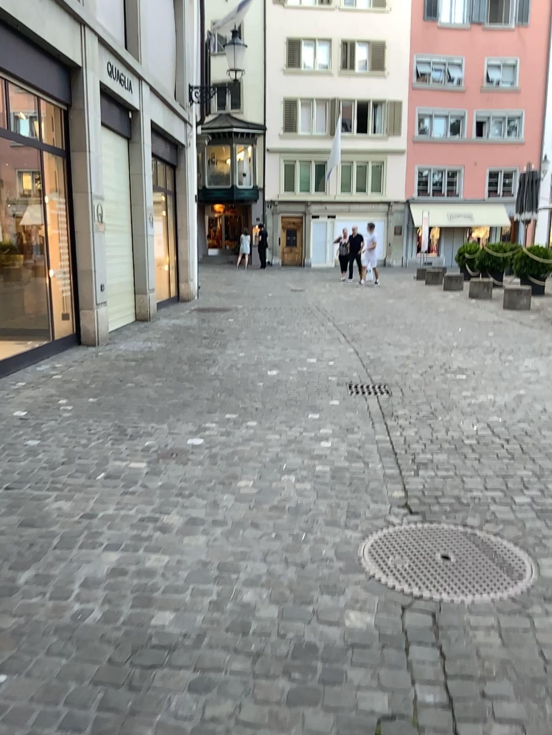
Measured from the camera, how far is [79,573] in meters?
2.61

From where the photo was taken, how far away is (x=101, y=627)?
2.25 m

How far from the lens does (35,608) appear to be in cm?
236

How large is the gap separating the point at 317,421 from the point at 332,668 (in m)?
2.89

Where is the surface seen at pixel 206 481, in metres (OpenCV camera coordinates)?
(-0.38, 0.62, 3.67)

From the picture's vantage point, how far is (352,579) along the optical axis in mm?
2628

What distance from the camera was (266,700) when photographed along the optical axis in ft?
6.26

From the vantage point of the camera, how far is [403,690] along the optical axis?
196cm

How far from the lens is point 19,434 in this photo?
14.3ft

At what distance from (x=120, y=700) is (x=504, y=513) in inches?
82.4

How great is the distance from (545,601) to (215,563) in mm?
1262

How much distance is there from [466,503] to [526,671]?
1401 millimetres

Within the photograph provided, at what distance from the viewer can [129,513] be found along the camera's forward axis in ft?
10.5

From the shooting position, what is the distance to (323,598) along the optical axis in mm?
2473

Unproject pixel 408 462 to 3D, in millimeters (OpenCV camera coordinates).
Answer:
(805, 577, 4065)

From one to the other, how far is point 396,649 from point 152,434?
8.64ft

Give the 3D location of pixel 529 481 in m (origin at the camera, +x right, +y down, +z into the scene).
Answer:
(1.40, 0.63, 3.70)
